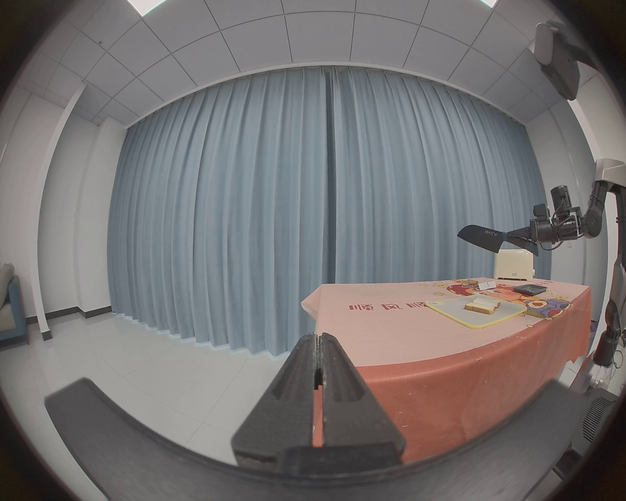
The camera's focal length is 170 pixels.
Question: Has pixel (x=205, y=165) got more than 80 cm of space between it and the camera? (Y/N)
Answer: Y

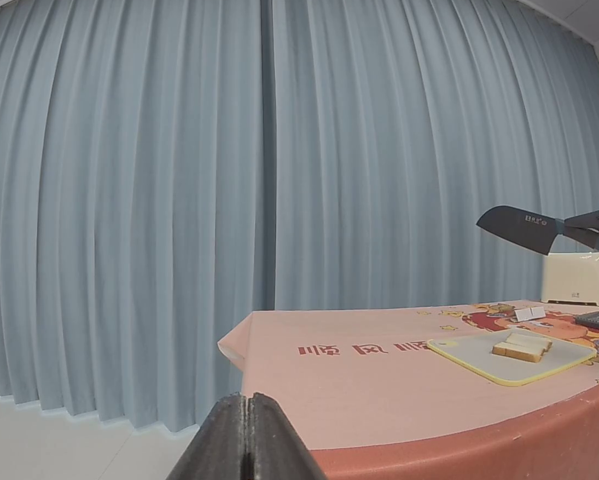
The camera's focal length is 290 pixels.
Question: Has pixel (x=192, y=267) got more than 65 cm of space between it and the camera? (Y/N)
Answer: Y

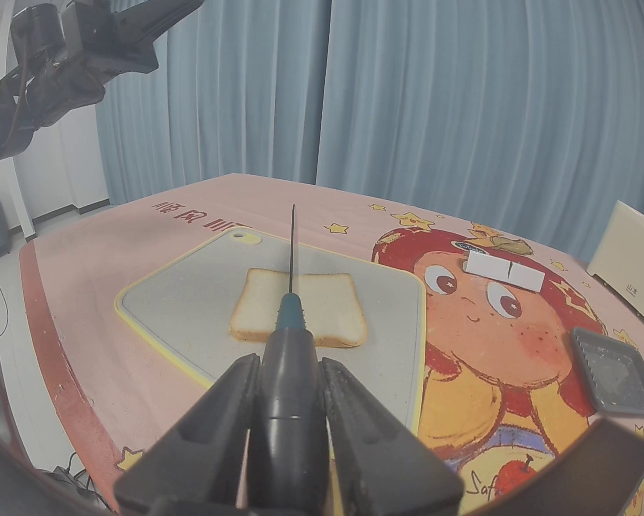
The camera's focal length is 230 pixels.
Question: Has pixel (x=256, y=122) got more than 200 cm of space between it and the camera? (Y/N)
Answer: N

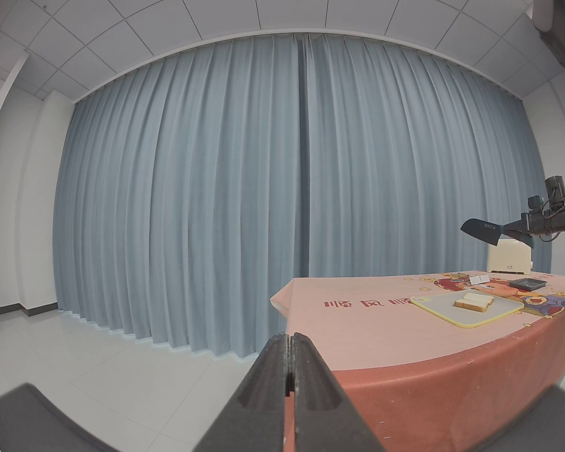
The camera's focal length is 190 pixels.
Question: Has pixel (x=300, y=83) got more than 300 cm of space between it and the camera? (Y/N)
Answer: N

